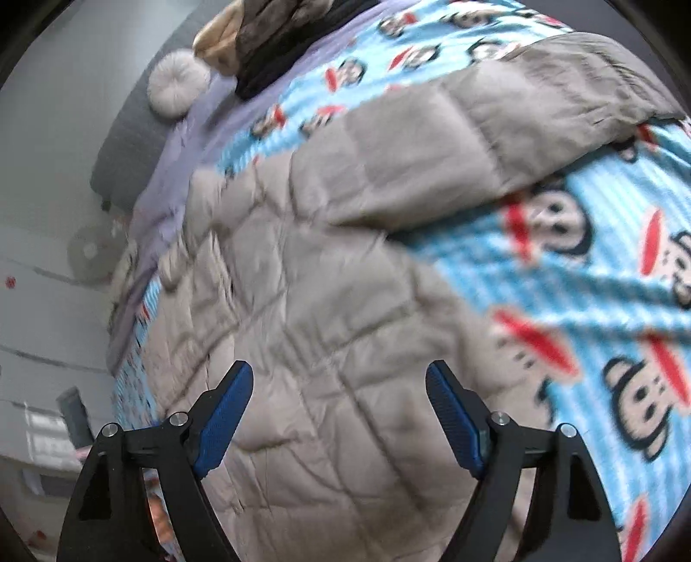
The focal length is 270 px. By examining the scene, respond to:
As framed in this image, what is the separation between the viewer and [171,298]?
0.408 m

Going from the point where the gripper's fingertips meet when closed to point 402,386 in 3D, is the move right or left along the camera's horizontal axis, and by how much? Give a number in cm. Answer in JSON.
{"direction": "right", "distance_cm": 3.7}

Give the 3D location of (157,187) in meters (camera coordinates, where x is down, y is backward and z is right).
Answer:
(-0.551, -1.048, -0.925)

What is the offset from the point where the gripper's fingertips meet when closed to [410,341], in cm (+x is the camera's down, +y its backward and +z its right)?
(-0.8, -2.7, 4.3)

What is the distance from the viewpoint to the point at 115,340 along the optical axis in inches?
33.58

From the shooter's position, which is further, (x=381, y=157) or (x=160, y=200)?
(x=160, y=200)

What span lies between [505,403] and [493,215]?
0.122 meters

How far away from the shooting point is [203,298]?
30.6cm

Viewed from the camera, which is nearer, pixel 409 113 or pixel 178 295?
pixel 409 113

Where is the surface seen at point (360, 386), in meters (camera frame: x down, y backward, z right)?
(0.059, -0.165, 0.014)

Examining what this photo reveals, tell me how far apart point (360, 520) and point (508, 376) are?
12.7 centimetres

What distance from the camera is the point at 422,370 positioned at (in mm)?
148

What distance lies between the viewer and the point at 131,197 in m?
1.299

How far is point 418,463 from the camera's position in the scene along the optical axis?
0.419 ft

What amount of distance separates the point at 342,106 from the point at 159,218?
0.787 metres

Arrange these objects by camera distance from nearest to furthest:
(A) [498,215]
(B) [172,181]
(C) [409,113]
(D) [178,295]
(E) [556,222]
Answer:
(E) [556,222] → (A) [498,215] → (C) [409,113] → (D) [178,295] → (B) [172,181]

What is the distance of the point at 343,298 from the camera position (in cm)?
18.3

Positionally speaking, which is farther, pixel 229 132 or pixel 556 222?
pixel 229 132

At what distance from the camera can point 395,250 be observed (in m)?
0.179

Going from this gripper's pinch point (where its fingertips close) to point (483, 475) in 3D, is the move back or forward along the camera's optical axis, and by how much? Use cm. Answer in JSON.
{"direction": "back", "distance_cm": 7.9}

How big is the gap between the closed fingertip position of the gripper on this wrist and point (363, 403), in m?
0.048

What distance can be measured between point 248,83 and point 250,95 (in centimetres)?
3.6

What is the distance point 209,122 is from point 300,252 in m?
0.814

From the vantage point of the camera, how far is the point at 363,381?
6.52 inches

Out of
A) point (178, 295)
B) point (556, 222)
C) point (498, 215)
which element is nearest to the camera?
point (556, 222)

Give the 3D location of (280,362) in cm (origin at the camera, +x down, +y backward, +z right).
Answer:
(5.4, -20.8, -4.7)

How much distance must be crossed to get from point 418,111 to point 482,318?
0.177 m
